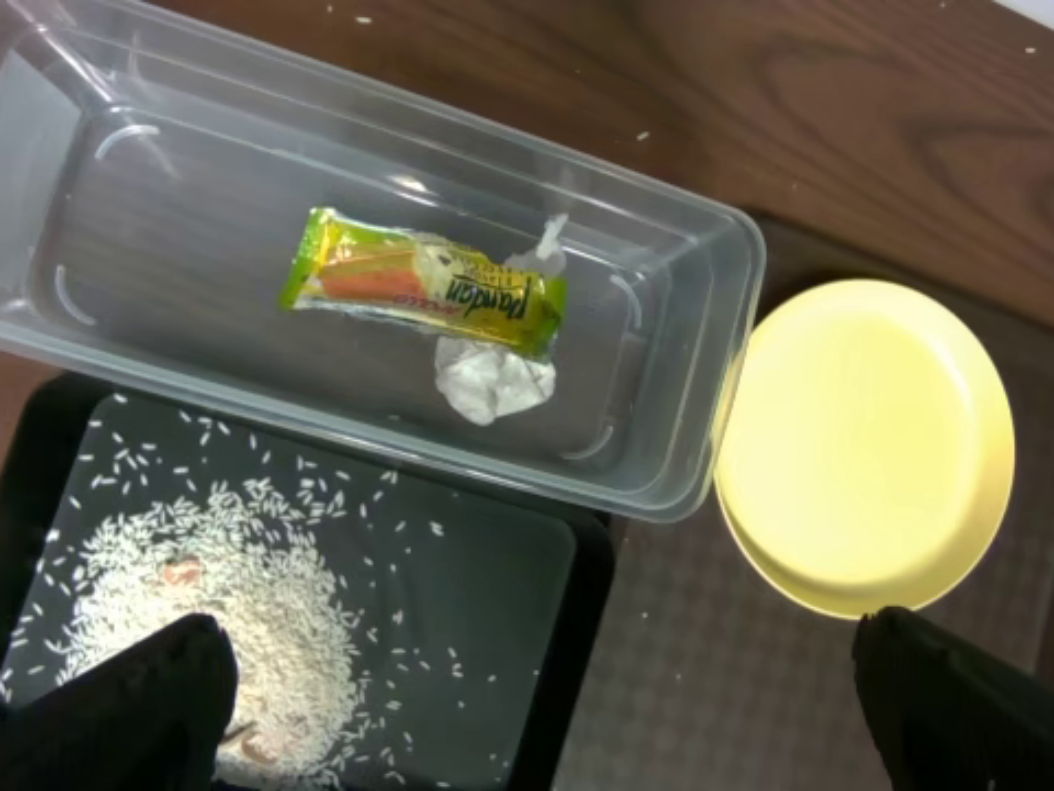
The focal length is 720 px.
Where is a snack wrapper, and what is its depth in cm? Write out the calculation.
Location: (374, 273)
Edges: (297, 255), (558, 324)
Size in pixels = √((558 − 297)² + (324 − 255)²) = 270 px
True size ≈ 13.2 cm
Depth = focal length × true size / size in pixels = 720 × 13.2 / 270 = 35.2 cm
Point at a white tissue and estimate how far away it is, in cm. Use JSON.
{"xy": [492, 383], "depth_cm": 34.2}
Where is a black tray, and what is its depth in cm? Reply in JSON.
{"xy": [497, 589], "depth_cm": 37.3}
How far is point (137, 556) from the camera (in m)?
0.34
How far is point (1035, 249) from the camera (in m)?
0.44
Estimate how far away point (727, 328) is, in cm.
30.1
